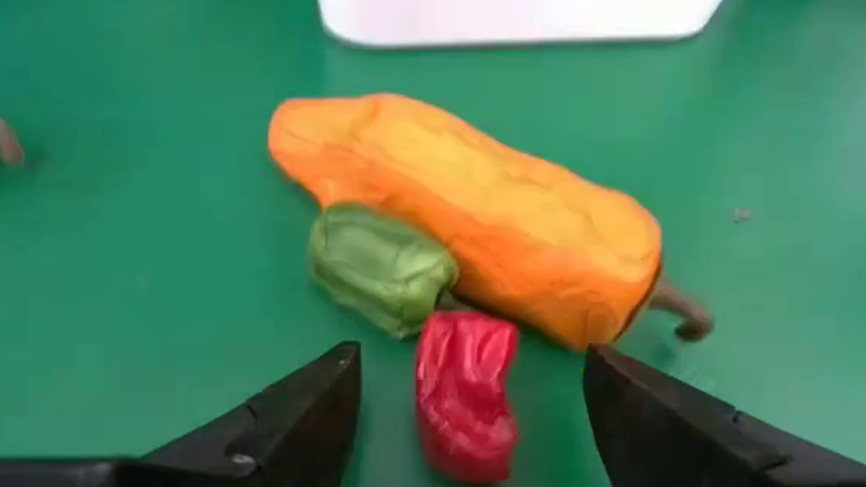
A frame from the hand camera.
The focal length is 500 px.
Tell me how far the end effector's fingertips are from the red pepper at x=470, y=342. 11 mm
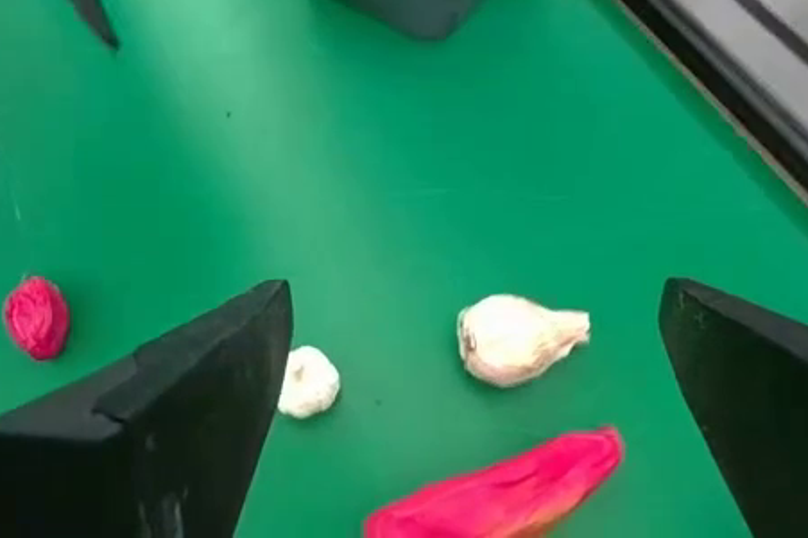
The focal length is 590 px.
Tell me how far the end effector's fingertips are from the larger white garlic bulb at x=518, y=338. 167 mm
